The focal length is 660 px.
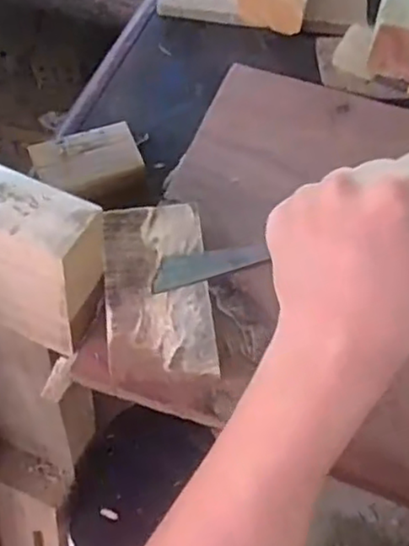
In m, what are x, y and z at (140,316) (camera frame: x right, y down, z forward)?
(-0.036, 0.024, 0.372)

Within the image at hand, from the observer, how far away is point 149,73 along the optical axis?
51.7 cm

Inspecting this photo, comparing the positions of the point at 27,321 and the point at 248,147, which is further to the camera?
the point at 248,147

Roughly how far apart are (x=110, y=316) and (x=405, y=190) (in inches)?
7.27

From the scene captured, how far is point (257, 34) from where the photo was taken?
1.739ft

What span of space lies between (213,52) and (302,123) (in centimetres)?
11.4

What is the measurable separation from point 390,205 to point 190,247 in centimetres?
16.0

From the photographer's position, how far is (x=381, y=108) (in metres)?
0.468

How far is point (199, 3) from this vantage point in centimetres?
53.2

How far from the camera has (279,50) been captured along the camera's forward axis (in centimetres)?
53.2

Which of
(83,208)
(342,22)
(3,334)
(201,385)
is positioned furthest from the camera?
(342,22)

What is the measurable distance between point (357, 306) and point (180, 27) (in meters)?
0.355

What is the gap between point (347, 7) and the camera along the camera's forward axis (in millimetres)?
533

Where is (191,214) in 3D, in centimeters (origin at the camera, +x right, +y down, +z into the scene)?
(-0.8, -3.6, 39.9)

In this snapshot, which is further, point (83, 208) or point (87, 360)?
point (87, 360)

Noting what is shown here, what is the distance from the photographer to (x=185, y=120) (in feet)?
1.633

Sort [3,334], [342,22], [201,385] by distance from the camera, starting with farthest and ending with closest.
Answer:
1. [342,22]
2. [3,334]
3. [201,385]

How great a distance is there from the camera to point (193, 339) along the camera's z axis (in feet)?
1.207

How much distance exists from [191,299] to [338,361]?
0.124 meters

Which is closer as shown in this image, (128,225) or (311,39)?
(128,225)

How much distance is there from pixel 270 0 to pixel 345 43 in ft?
0.224

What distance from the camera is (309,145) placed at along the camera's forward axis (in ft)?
1.522

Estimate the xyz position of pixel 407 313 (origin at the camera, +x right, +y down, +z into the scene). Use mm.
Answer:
(84, 17, 271)
